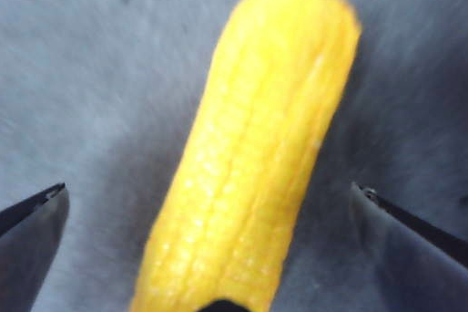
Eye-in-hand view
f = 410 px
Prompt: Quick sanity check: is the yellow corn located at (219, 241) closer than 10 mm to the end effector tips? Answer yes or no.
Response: No.

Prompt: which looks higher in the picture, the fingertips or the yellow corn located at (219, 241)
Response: The fingertips.

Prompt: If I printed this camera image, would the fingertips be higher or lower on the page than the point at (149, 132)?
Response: Lower.

